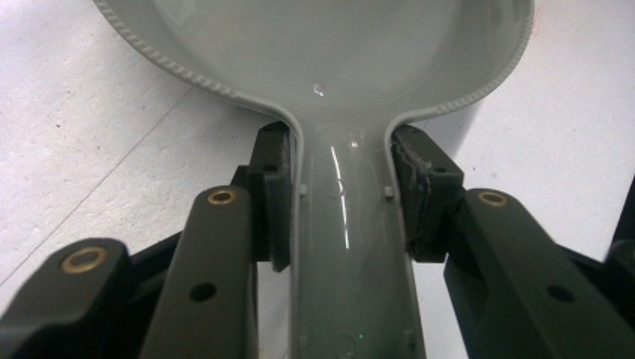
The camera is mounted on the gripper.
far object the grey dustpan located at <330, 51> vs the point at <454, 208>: grey dustpan located at <330, 51>
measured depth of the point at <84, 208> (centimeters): 11.7
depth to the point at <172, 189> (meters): 0.124
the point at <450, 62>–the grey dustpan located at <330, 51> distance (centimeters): 5.5
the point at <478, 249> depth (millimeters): 68
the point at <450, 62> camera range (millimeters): 148
